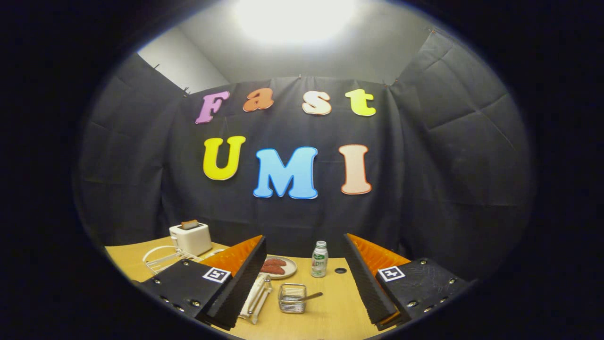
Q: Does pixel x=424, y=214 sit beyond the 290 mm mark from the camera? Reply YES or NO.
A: YES.
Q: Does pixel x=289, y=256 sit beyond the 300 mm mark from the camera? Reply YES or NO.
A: YES.
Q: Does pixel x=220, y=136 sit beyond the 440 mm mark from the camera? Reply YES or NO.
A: YES.
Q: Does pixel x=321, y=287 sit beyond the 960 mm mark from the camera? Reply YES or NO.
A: NO.
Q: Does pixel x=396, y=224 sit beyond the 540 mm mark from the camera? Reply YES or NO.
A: YES.
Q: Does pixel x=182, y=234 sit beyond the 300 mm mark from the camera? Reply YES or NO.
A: YES.
